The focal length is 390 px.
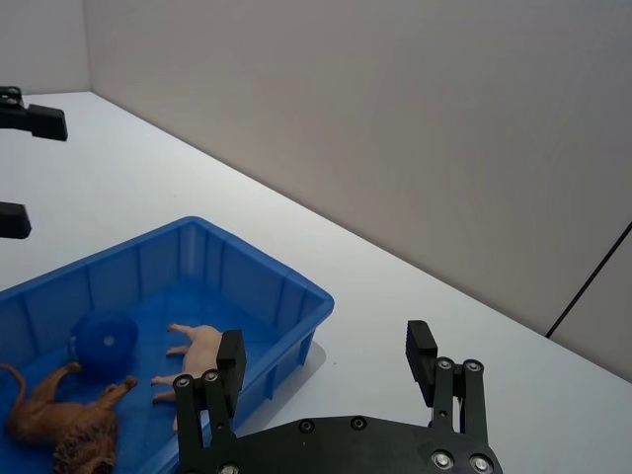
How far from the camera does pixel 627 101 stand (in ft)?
1.180

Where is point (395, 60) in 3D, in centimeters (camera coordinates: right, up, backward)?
(10.0, 21.6, -47.2)

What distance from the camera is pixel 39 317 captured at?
0.950ft

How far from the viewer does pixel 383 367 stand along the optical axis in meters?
0.382

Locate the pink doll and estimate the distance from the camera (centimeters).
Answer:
(202, 346), 31.6 centimeters

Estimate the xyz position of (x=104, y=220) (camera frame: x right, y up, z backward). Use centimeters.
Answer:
(-26.5, 2.1, -48.8)

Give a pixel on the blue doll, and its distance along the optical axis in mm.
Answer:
[104,342], 296 mm

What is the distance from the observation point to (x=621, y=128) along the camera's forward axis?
36.9 cm

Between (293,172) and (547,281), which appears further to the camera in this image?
(293,172)

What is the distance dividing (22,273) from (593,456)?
56.8 centimetres

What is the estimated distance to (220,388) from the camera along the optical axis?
0.473 feet

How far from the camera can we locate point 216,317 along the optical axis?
383 millimetres

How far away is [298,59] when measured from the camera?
54.8 cm

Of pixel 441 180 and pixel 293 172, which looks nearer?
pixel 441 180

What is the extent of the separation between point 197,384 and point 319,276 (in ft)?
1.133

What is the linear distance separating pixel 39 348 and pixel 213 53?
511 mm

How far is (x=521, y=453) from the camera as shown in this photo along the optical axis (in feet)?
1.096

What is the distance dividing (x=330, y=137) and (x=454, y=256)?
24.0 cm

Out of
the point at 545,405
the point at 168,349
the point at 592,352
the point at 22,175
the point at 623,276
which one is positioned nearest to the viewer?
the point at 168,349
